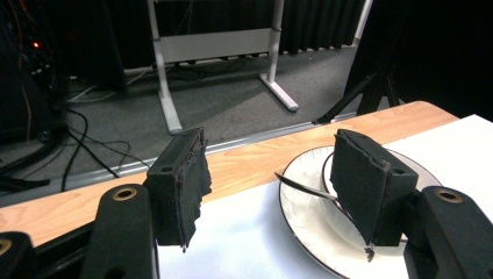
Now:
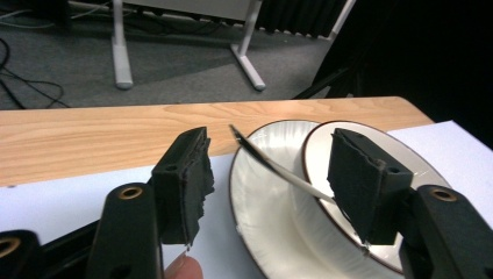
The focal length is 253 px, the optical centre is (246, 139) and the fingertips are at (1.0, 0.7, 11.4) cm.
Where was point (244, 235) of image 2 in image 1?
[294, 231]
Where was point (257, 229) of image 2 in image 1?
[303, 228]
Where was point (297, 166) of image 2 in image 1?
[320, 182]
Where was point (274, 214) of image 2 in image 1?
[315, 218]
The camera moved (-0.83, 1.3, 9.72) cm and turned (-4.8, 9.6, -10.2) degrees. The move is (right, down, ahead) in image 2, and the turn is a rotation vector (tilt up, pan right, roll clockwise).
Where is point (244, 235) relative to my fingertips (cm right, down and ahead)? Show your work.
In image 1: (294, 231)
Lens distortion: small
With the camera's turn undone = (294, 231) rotated by (4.8, -9.6, 10.2) degrees = (236, 210)
Disparity in y = 210 − 235 = -25 px
Pixels from centre = 210 − 139 = 71 px
Depth = (focal length × move down − pixels from centre × move ahead) ÷ disparity = (253 × 1.3 − 71 × 9.72) ÷ (-25) = (328.9 − 690.12) ÷ (-25) = -361.22 ÷ (-25) = 14.4 cm
Right of the camera = (x − centre x) × depth ÷ focal length = (244 − 246) × 14.4 ÷ 253 = -0.1 cm
Down from the camera = (y − centre y) × depth ÷ focal length = (235 − 139) × 14.4 ÷ 253 = 5.5 cm
From the fingertips = (right, down, depth) − fingertips = (-0.1, 5.5, 14.4) − (1.0, 0.7, 11.4) = (-1.1, 4.8, 3.0) cm
Between the fingers? no
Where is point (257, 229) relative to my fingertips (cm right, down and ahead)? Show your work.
In image 1: (303, 228)
Lens distortion: small
With the camera's turn undone = (303, 228) rotated by (4.8, -9.6, 10.2) degrees = (245, 208)
Disparity in y = 208 − 229 = -21 px
Pixels from centre = 208 − 139 = 69 px
Depth = (focal length × move down − pixels from centre × move ahead) ÷ disparity = (253 × 1.3 − 69 × 9.72) ÷ (-21) = (328.9 − 670.68) ÷ (-21) = -341.78 ÷ (-21) = 16.3 cm
Right of the camera = (x − centre x) × depth ÷ focal length = (257 − 246) × 16.3 ÷ 253 = 0.7 cm
Down from the camera = (y − centre y) × depth ÷ focal length = (229 − 139) × 16.3 ÷ 253 = 5.8 cm
From the fingertips = (right, down, depth) − fingertips = (0.7, 5.8, 16.3) − (1.0, 0.7, 11.4) = (-0.3, 5.1, 4.9) cm
Between the fingers? no
